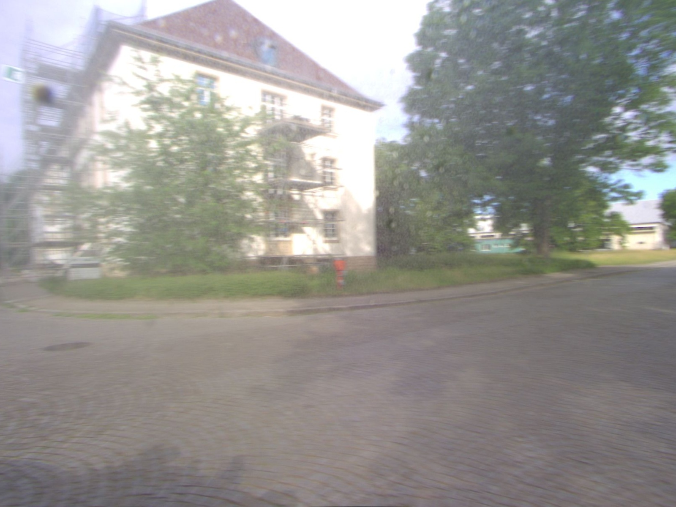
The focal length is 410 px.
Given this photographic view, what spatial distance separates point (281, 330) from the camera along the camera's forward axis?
8288 mm

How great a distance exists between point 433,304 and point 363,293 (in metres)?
2.87

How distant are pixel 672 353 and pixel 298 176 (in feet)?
77.6

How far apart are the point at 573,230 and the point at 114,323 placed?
56.6 m

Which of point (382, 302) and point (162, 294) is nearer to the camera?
point (382, 302)

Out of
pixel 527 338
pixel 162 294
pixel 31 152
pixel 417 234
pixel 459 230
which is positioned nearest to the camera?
pixel 527 338

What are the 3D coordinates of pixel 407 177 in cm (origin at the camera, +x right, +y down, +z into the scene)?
(393, -410, 2331)

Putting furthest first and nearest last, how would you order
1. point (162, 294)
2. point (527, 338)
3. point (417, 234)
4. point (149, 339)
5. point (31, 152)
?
point (417, 234), point (31, 152), point (162, 294), point (149, 339), point (527, 338)

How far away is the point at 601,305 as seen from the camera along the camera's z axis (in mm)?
10223

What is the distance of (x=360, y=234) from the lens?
3054 cm

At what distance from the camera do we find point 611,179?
91.7 feet

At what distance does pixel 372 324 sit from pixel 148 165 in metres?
12.9

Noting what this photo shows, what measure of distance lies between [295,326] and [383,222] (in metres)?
31.2

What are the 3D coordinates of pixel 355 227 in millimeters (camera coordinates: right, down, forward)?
(1258, -1776, 30231)

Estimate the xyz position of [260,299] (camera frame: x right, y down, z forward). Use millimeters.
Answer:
(-2441, 1407, 13258)

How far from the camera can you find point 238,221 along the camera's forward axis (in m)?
17.6

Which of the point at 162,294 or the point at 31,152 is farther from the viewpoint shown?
the point at 31,152

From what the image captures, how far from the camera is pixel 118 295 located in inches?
565

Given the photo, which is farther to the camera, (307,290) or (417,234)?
(417,234)

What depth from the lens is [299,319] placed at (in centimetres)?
1004

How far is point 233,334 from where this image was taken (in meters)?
7.90

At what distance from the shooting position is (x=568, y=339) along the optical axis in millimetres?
6475

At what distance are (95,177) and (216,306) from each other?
21.5m
